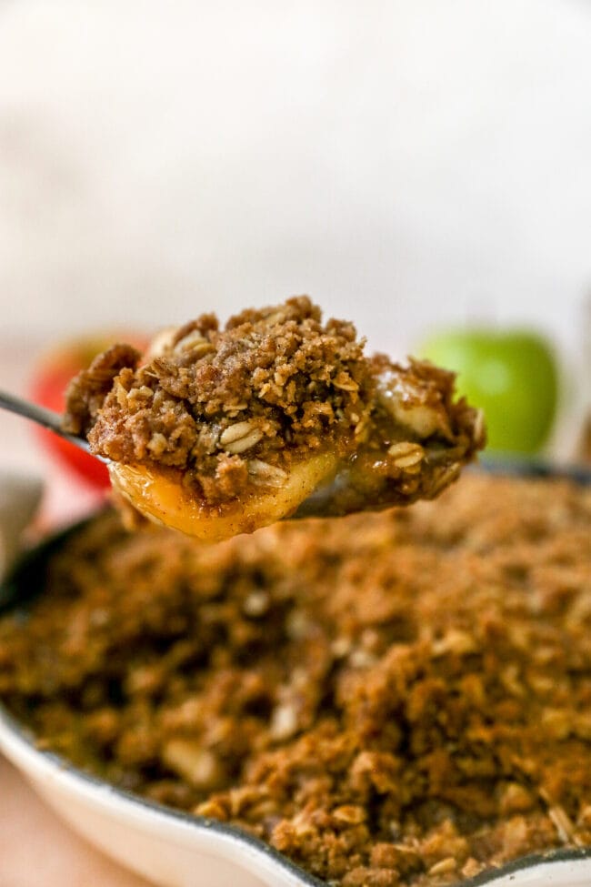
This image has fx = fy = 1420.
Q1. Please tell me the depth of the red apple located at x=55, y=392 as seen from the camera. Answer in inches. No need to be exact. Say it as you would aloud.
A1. twenty-eight inches

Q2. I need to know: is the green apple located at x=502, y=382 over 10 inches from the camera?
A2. yes

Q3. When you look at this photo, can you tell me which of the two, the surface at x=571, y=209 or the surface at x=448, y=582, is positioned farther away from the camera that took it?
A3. the surface at x=571, y=209

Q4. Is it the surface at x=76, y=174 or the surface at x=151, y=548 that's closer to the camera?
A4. the surface at x=151, y=548

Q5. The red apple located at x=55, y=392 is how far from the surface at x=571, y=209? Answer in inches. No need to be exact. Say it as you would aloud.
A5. fourteen inches

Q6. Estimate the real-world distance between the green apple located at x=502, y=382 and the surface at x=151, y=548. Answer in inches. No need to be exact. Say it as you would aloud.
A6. nine inches

